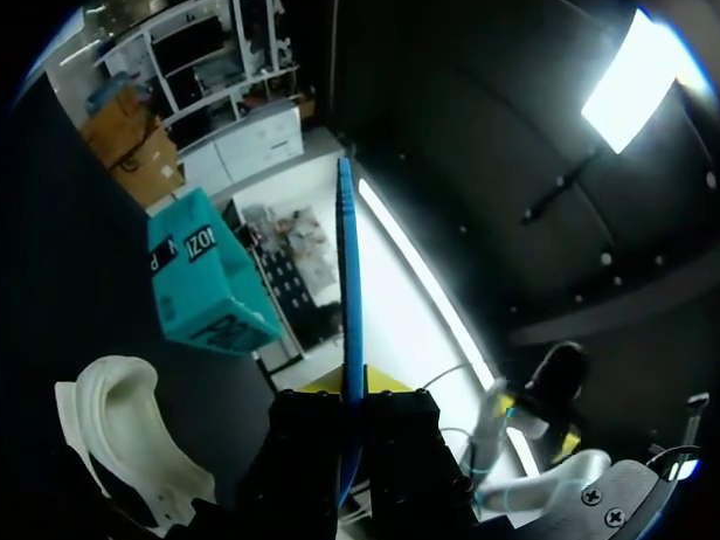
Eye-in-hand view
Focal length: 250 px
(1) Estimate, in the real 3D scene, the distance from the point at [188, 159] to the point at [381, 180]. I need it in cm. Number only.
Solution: 272.3
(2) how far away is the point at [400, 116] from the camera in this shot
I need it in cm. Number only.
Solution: 298.1
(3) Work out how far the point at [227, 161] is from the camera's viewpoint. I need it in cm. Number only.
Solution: 257.6
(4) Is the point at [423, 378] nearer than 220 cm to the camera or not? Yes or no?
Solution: No
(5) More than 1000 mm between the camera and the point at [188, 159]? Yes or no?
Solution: Yes
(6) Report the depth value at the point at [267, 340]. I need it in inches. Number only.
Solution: 25.4
